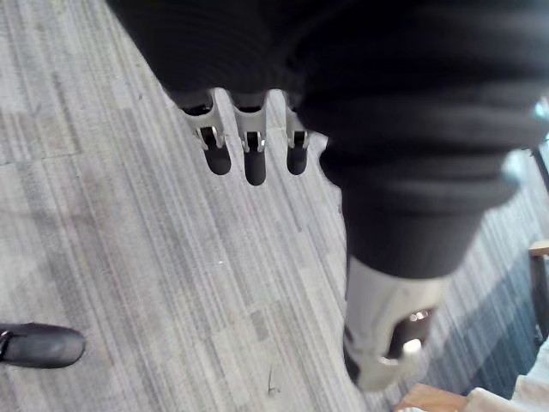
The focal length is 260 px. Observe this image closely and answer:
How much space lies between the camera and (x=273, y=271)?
0.676 m

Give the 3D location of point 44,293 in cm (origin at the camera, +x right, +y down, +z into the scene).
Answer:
(-40.8, 13.7, 44.4)

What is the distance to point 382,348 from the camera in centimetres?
6.7

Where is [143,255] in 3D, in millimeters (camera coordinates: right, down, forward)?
(-283, 85, 532)

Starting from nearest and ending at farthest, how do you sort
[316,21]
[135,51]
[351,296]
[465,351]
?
1. [316,21]
2. [351,296]
3. [135,51]
4. [465,351]

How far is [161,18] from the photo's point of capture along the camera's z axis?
56 mm

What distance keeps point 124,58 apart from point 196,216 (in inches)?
15.50

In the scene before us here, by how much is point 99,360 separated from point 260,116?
0.552 m

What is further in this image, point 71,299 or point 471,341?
point 471,341

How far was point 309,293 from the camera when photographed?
72.2 cm

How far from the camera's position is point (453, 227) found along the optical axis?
50 millimetres

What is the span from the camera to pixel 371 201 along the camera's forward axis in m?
0.052

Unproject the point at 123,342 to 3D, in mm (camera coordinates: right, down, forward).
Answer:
(-298, 240, 487)

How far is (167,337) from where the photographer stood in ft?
1.718

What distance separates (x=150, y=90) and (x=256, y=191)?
0.343 metres

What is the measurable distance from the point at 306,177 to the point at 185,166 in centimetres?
36.6

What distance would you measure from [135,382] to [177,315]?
5.11 inches

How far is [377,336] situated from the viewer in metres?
0.067

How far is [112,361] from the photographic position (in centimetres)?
47.3

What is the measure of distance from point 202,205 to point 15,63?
0.437 m

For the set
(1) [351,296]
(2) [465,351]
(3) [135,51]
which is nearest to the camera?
(1) [351,296]

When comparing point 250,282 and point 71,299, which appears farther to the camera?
point 250,282

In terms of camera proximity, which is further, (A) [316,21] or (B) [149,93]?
(B) [149,93]
